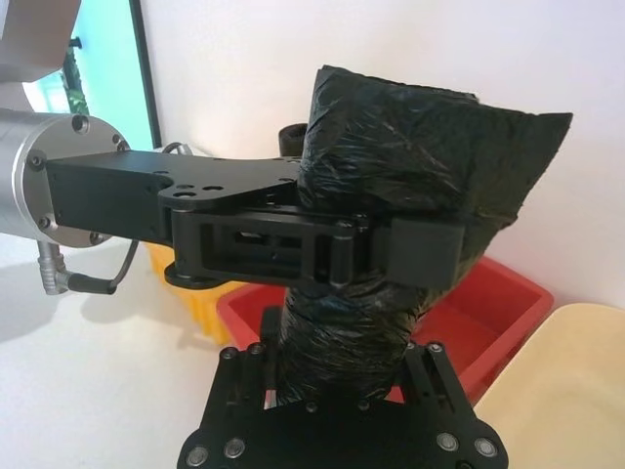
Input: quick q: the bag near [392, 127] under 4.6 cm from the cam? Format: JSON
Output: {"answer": false}
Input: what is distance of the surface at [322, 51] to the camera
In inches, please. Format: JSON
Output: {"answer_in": 18.1}
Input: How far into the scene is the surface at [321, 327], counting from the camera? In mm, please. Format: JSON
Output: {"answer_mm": 124}
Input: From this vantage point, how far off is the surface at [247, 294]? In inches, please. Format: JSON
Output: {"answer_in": 12.5}
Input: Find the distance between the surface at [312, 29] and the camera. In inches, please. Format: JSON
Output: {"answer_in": 18.1}
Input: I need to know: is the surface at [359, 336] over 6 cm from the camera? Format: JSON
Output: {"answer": true}
